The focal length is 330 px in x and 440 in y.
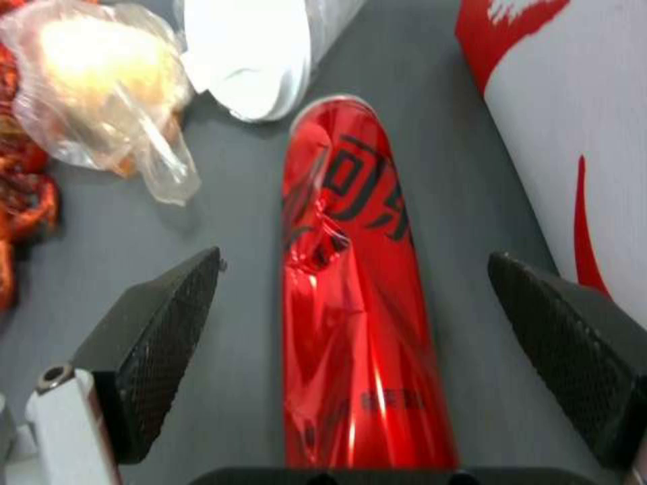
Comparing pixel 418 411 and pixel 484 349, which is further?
pixel 484 349

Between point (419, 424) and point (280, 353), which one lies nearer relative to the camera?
point (419, 424)

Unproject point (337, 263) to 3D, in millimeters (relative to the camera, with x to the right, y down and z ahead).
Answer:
(5, 6, 125)

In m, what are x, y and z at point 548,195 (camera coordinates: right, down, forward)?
(0.106, -0.017, 0.155)

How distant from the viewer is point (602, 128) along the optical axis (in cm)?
12.0

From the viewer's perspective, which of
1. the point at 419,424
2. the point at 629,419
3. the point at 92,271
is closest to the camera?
the point at 629,419

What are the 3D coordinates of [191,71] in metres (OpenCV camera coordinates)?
(-0.094, -0.090, 0.229)

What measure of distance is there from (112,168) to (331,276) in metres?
0.188

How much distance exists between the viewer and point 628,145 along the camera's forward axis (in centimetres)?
11.1

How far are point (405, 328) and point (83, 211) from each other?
21.9 cm

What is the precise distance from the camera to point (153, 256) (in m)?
0.197

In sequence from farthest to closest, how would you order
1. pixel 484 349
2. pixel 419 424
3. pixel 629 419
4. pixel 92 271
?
pixel 92 271 → pixel 484 349 → pixel 419 424 → pixel 629 419

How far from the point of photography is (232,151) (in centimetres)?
23.8

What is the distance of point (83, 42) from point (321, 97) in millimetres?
157

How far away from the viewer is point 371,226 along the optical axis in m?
0.135

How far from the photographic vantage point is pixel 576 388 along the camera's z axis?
0.270 feet

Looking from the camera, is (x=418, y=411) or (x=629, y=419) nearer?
(x=629, y=419)

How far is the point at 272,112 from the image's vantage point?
0.771 feet

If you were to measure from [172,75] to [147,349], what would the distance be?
18.6cm

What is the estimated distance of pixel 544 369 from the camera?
94 millimetres

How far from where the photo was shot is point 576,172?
13.5cm

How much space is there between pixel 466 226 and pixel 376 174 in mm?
75

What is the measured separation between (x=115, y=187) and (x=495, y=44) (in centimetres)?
25.7
